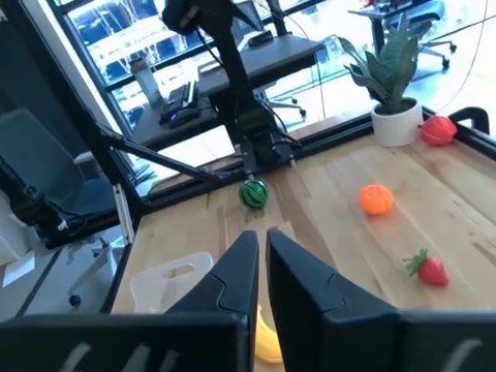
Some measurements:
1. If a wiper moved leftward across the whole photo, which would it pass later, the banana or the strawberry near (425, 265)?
the banana
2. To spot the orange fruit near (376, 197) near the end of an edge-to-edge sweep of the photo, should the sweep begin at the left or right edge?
left
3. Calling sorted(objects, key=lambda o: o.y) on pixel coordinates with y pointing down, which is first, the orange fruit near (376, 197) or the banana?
the orange fruit
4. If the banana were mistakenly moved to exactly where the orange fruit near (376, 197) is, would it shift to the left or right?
right
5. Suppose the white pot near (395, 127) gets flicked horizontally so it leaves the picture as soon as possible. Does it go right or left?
right
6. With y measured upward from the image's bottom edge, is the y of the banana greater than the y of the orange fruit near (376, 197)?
no
